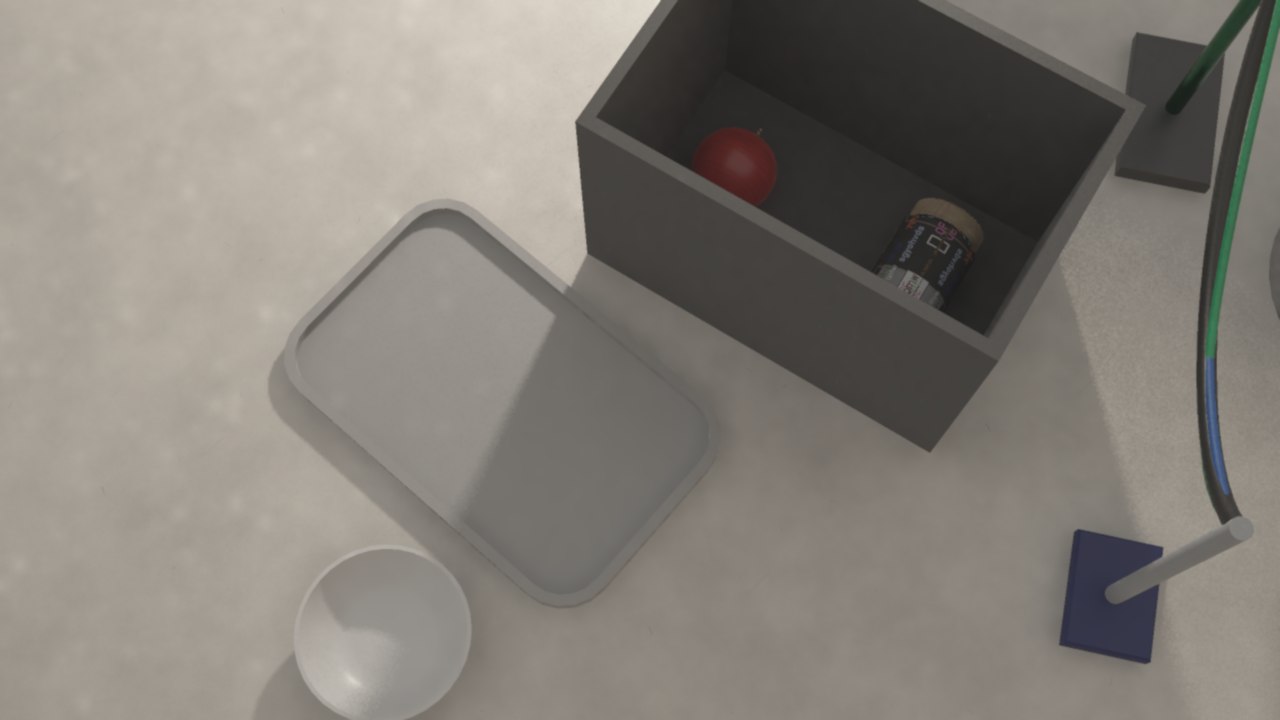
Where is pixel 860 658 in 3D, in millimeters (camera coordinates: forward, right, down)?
(1044, 156, 211)

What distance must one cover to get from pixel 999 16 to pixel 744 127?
0.233m

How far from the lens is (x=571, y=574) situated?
3.475 feet

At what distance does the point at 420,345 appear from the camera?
1.113 metres

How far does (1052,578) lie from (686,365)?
0.307 metres

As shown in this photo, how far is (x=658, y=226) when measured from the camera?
1005mm

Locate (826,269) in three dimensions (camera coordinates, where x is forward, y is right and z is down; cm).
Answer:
(90.7, 11.5, -5.6)

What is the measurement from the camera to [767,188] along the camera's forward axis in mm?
1107

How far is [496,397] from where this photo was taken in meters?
1.100

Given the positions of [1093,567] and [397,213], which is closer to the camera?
[1093,567]

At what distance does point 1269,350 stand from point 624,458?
1.619 feet

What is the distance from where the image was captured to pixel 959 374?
3.056 feet

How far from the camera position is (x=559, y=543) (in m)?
1.066

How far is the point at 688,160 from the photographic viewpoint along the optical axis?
116.0cm

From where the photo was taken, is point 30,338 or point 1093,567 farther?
point 30,338

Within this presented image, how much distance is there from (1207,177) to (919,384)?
337 mm

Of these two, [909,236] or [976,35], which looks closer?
[976,35]
